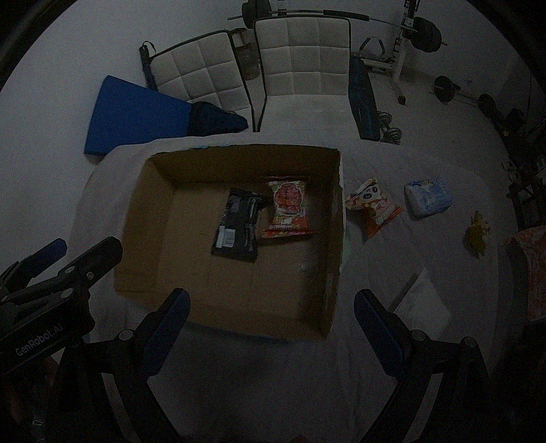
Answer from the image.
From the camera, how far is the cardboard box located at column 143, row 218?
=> 337 millimetres.
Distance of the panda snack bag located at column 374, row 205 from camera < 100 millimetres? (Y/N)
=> N.
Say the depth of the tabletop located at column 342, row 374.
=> 278 millimetres.
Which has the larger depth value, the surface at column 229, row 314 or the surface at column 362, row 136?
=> The surface at column 362, row 136.
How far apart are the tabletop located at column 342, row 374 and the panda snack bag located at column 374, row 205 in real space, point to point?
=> 285 millimetres.
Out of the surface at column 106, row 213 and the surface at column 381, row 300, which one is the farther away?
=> The surface at column 106, row 213.
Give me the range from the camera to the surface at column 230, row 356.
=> 311 millimetres.
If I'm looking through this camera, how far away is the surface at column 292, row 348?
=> 304 millimetres.
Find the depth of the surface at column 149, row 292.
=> 338 millimetres.
